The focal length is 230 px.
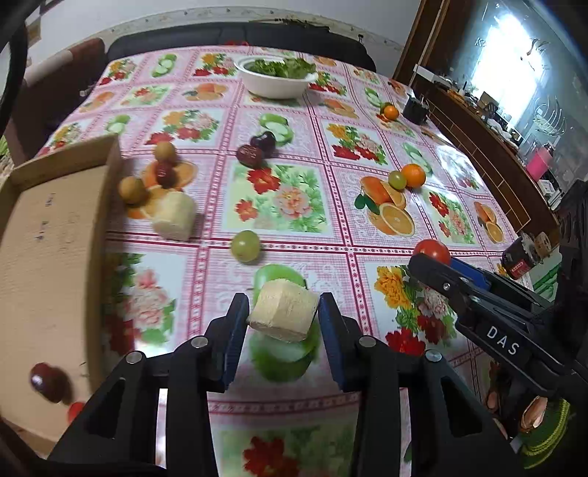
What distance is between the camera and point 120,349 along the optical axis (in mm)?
113

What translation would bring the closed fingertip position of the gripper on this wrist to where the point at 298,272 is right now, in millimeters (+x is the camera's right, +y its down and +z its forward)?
(12, -10, 45)

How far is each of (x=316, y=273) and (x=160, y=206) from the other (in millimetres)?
135

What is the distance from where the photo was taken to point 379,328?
0.156 meters

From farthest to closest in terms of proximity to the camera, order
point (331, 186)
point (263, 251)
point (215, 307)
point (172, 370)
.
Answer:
point (331, 186) > point (263, 251) > point (215, 307) > point (172, 370)

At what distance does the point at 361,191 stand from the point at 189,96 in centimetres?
32.4

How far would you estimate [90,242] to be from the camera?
11.2 centimetres

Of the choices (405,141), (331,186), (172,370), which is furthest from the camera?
(405,141)

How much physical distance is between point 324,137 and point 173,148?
203mm

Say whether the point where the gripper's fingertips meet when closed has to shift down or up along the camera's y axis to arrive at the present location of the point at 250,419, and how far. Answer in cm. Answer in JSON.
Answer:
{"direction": "down", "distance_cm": 7.7}

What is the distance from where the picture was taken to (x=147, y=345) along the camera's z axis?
0.121 meters

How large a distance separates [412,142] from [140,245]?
459 mm

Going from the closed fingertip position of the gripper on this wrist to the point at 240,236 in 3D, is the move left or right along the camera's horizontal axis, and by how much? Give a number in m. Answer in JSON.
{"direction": "left", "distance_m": 0.030}

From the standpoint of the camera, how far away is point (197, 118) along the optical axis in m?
0.273

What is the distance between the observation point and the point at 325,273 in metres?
0.178

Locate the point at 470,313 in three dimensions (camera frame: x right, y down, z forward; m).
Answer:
(0.092, 0.036, 0.078)

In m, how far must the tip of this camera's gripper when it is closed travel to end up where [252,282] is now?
0.041

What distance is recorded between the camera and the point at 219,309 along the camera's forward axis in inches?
5.82

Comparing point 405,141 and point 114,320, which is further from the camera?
point 405,141

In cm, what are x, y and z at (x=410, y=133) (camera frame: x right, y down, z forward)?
(26.2, -22.1, 37.5)

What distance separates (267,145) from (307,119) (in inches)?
5.02

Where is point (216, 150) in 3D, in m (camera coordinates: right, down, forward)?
(-0.077, -0.105, 0.241)

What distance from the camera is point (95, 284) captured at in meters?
0.116

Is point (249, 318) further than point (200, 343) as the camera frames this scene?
Yes

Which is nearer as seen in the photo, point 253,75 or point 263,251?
point 263,251

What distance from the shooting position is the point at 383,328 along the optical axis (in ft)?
0.514

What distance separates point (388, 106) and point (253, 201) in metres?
0.403
